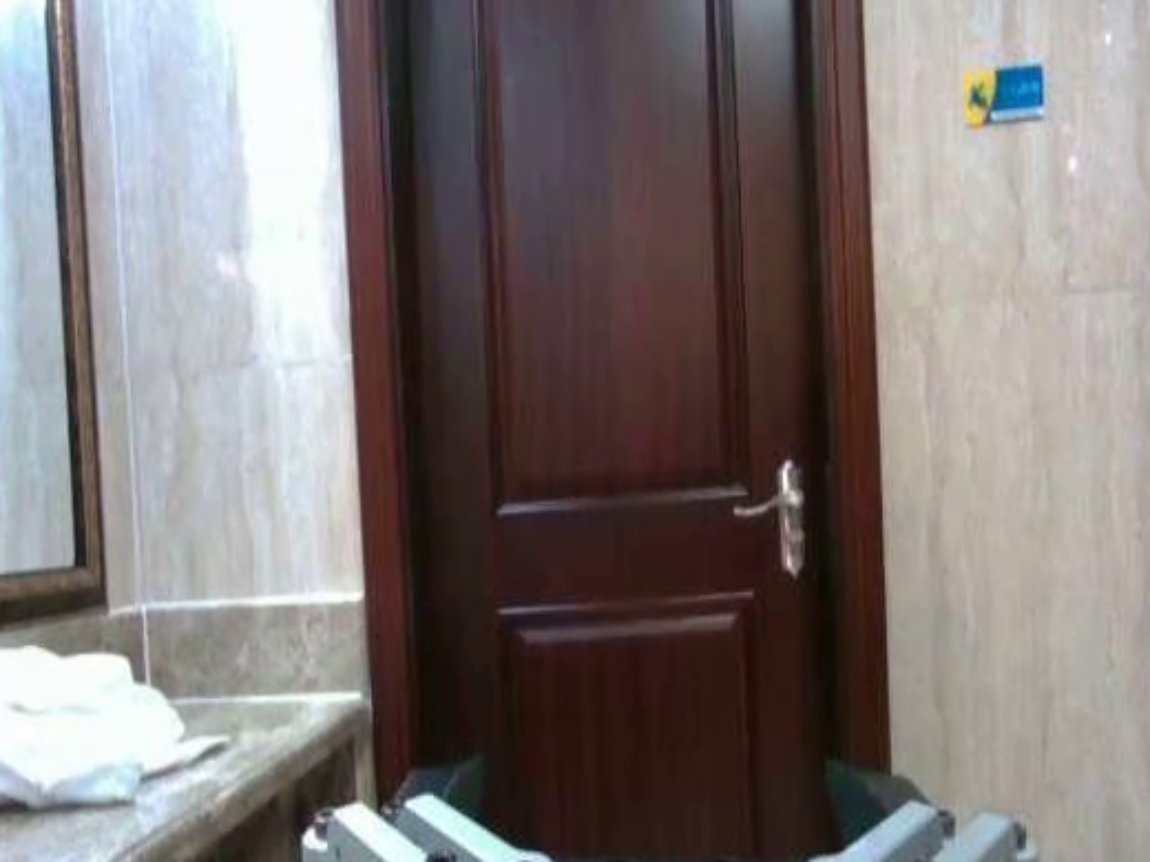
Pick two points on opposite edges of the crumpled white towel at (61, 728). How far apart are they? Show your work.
True span ≈ 15.0 cm
Edges: (57, 655), (66, 805)
Apparent span = √((66 - 57)² + (805 - 655)²) = 150 px
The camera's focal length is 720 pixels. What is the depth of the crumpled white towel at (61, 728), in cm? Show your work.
Distance from the camera = focal length · true span / apparent span = 720 · 15.0 / 150 = 72.0 cm
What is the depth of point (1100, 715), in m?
1.10
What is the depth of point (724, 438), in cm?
121.1
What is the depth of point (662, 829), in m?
1.22
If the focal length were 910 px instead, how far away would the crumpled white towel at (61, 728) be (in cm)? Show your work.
Distance from the camera = focal length · true span / apparent span = 910 · 15.0 / 150 = 91.0 cm
